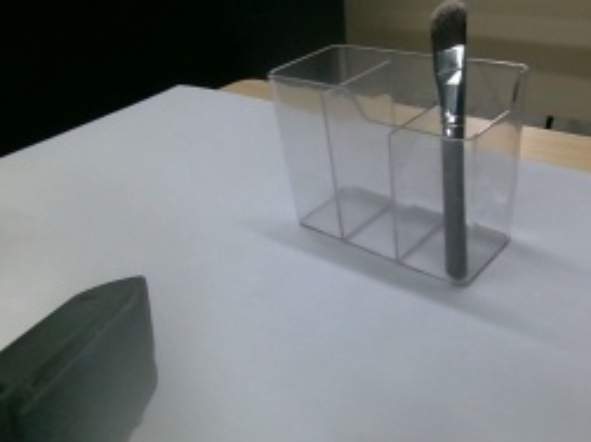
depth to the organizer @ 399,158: 24.9 centimeters.
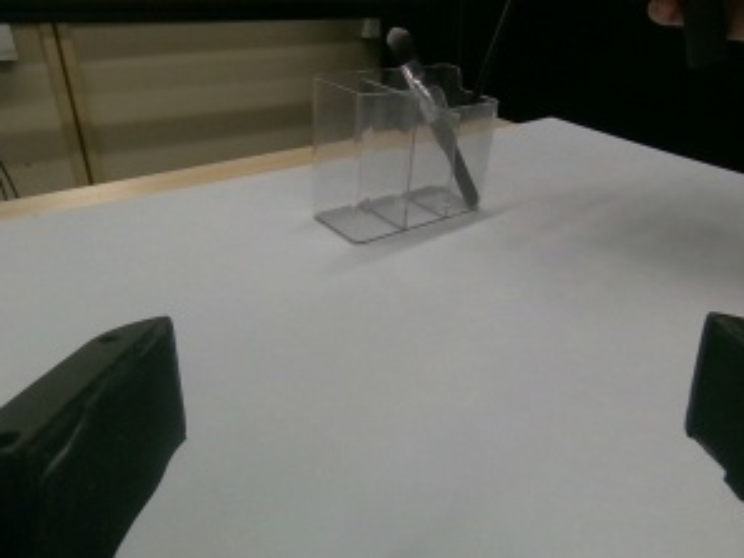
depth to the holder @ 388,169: 35.9 centimeters.
